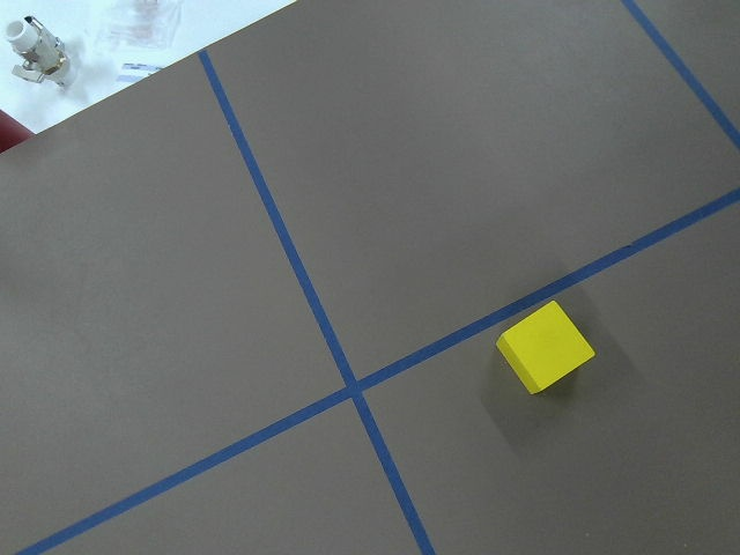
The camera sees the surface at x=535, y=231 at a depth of 481 millimetres.
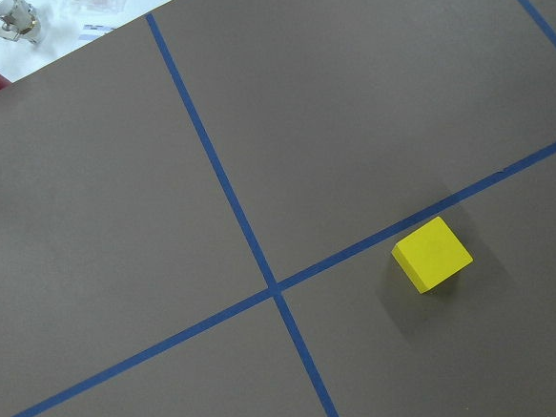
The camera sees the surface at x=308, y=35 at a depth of 537 millimetres.
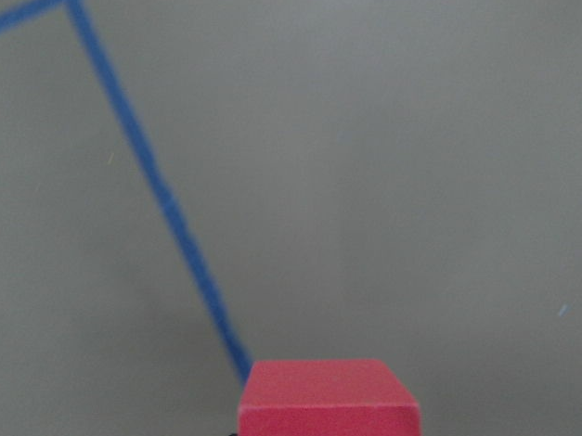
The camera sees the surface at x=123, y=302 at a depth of 252 millimetres.
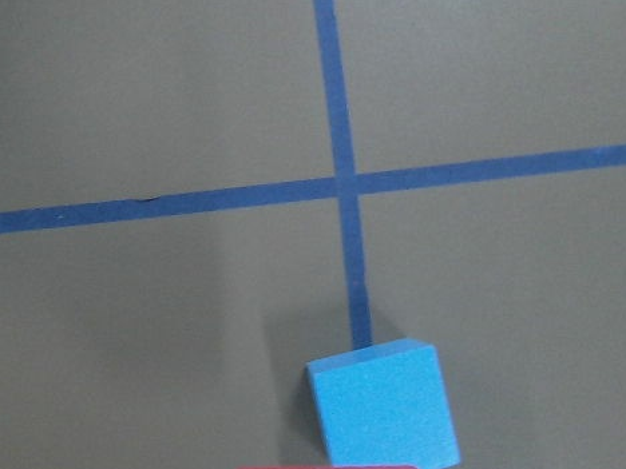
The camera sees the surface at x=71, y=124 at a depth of 295 millimetres.
